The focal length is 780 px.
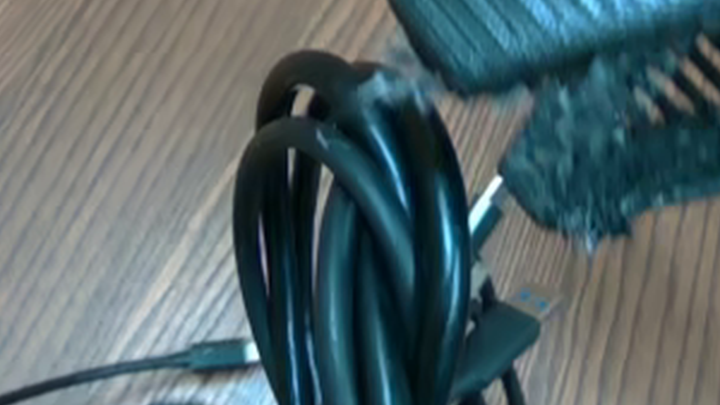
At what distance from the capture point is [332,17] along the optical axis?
0.404 meters

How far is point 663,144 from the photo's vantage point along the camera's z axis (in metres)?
0.113

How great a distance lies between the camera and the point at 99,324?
0.335m

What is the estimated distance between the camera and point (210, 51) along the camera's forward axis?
0.396 metres

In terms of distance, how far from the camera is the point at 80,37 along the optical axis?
402mm

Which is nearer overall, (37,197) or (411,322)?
(411,322)

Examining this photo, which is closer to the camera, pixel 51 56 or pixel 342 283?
pixel 342 283

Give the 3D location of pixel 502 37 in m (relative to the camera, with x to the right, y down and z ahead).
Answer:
(0.012, -0.014, 0.066)

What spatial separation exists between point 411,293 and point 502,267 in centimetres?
26.1

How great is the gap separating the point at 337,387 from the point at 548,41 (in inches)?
1.72

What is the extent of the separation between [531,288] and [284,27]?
183mm

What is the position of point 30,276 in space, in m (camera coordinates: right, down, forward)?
(-0.142, 0.032, 0.345)

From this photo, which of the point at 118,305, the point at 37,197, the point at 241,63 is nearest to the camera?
the point at 118,305

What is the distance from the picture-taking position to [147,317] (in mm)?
337

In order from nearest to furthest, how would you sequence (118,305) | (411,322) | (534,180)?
(411,322)
(534,180)
(118,305)

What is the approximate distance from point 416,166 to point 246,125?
0.964 ft

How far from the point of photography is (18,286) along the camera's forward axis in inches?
13.53

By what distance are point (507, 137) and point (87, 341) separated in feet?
0.681

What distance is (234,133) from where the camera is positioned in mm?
375

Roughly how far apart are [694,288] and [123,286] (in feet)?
0.817

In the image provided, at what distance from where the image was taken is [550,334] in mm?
330

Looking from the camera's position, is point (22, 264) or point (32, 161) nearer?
point (22, 264)

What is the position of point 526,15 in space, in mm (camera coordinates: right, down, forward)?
(14, -16, 65)
